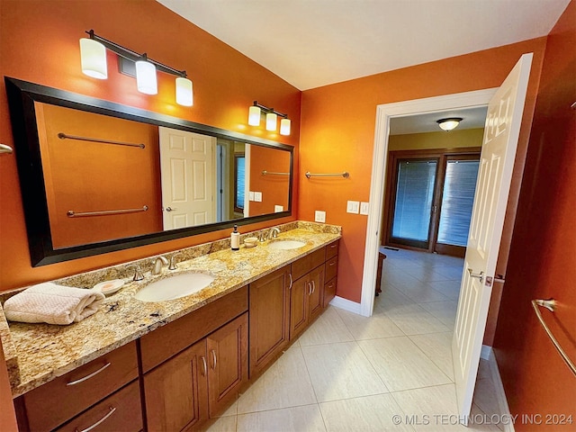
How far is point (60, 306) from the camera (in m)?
0.895
